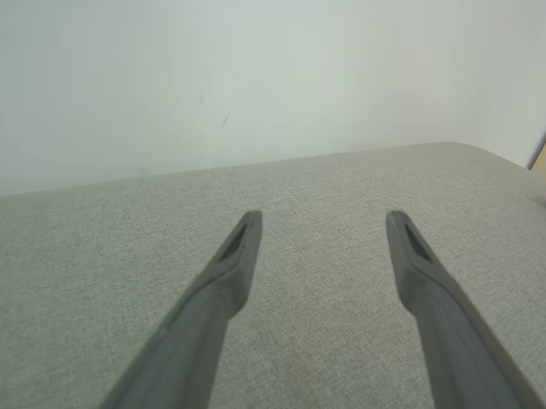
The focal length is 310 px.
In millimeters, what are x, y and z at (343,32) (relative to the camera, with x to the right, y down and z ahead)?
(112, -277, 491)

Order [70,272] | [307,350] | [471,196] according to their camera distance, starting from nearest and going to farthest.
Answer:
[307,350] < [70,272] < [471,196]

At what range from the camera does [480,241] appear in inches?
10.17

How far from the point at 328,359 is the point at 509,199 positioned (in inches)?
13.26

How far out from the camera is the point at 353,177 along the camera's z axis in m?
0.35

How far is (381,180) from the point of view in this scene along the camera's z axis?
1.154 ft

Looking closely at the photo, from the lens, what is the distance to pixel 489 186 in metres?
0.37

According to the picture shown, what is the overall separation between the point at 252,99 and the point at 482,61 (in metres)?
0.54

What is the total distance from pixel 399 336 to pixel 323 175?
210 mm

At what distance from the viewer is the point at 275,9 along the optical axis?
0.43 metres

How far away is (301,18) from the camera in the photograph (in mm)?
454

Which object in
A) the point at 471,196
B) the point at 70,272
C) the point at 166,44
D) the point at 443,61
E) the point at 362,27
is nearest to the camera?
the point at 70,272

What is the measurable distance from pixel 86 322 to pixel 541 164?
48.52 inches

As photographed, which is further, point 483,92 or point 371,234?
point 483,92

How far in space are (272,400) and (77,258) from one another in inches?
5.86

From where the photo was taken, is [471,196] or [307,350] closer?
[307,350]

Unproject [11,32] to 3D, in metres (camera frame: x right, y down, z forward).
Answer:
(-0.259, -0.172, 0.339)

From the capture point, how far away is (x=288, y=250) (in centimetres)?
22.6

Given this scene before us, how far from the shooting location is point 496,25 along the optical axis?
59.9 centimetres

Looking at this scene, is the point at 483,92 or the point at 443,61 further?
the point at 483,92

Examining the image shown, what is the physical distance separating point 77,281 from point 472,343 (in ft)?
0.66

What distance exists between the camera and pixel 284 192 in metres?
0.30

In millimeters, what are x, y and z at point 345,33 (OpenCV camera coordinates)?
(116, -277, 493)
